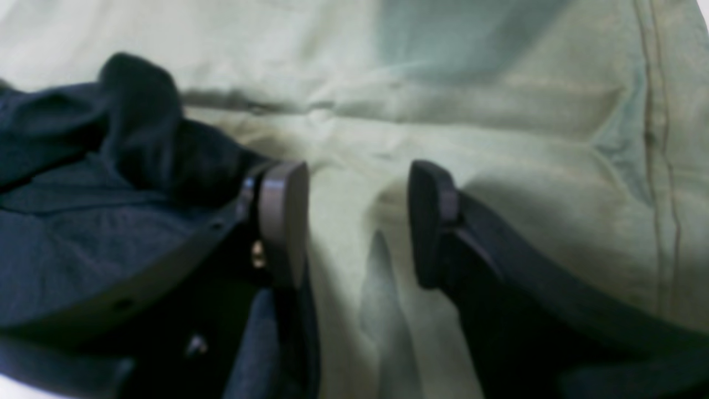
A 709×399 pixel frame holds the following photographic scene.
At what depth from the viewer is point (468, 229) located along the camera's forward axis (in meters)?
0.079

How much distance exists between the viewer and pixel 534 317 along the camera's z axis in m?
0.058

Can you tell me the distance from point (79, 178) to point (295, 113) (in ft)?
0.376

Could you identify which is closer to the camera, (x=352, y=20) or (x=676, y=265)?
(x=676, y=265)

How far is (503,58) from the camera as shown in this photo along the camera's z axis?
15.6cm

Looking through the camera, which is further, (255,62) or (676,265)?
(255,62)

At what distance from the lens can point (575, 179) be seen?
139 mm

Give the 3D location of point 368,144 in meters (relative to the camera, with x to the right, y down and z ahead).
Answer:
(0.007, -0.029, 0.160)

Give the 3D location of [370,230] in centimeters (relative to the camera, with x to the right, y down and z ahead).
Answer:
(0.7, 1.5, 14.8)

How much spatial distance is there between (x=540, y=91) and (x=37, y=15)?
1.111ft

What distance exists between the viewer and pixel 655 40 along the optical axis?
147 millimetres

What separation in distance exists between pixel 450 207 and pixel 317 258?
0.080 m

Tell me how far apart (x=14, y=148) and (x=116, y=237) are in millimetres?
71

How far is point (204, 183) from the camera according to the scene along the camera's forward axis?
137mm

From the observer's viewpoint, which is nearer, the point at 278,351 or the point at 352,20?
the point at 278,351

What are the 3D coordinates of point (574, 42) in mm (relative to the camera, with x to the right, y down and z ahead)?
(111, -80, 153)

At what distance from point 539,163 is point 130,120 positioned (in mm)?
187

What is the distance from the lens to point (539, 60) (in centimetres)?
15.3

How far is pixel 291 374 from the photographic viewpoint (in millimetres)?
120

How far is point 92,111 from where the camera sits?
14.3 cm

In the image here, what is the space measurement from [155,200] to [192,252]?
9.6 centimetres
